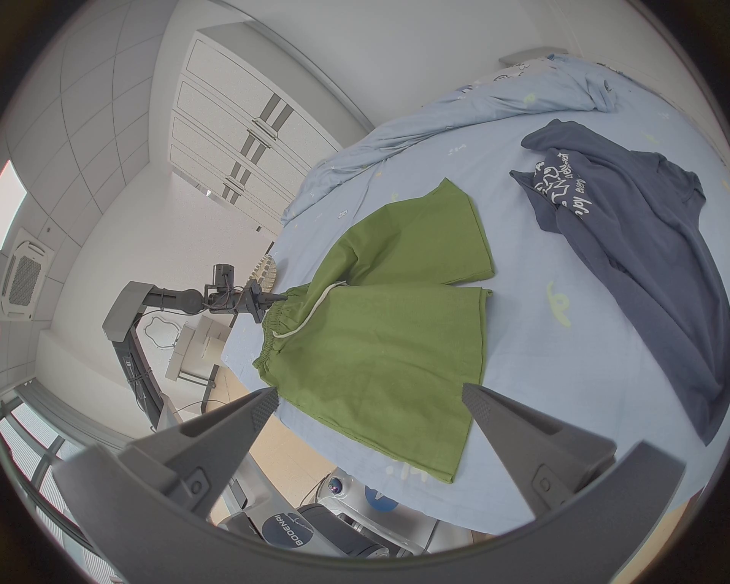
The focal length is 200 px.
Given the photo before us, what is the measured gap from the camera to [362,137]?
135.9 cm

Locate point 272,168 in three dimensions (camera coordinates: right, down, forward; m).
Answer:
(-0.787, -1.066, 1.430)

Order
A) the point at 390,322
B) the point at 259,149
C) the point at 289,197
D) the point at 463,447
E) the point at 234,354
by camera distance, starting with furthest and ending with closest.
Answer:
1. the point at 289,197
2. the point at 259,149
3. the point at 234,354
4. the point at 390,322
5. the point at 463,447

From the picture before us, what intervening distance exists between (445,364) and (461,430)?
73 mm

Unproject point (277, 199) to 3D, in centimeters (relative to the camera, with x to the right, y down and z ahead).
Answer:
(-86.7, -92.9, 176.8)

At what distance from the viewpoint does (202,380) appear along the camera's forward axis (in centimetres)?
233.2

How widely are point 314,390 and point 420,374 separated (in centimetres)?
18.5

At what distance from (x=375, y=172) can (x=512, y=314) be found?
2.257 feet

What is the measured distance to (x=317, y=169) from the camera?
46.89 inches

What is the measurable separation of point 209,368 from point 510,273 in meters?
3.567

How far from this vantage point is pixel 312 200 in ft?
3.369

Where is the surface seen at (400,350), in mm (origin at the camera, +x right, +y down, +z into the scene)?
(49, 77, 252)

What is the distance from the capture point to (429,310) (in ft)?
0.783

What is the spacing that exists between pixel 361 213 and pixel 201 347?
305.2cm

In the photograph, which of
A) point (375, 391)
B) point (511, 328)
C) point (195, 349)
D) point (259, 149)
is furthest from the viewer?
point (195, 349)

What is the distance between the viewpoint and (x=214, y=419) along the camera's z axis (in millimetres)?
51

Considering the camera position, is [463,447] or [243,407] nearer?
[243,407]

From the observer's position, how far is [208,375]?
2.423 meters

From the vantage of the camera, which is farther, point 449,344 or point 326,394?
point 326,394

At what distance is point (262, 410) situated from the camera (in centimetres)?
7.2

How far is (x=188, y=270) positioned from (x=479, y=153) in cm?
327.1

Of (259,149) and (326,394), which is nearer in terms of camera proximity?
(326,394)

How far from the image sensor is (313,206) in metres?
1.010
